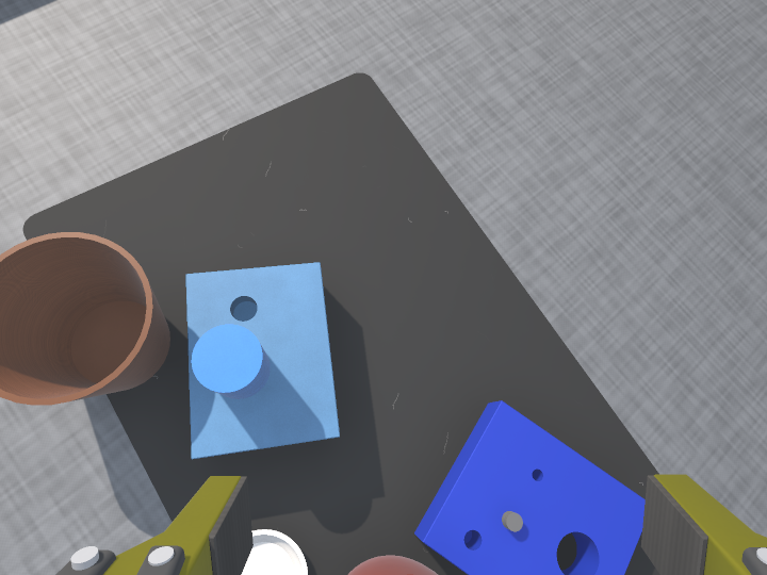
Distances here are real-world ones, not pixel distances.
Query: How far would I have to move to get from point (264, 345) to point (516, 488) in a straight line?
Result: 17.5 cm
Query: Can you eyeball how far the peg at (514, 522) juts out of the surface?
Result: 0.7 cm
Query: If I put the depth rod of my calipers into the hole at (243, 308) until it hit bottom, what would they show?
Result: 1.2 cm
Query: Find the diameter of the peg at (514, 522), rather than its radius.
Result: 1.0 cm
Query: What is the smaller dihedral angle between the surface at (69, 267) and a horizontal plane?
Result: 80°
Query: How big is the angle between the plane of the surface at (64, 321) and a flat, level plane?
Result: 80°
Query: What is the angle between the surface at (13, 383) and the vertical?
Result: 10°
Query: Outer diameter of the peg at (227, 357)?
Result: 3.4 cm
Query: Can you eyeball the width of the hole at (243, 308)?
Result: 1.6 cm
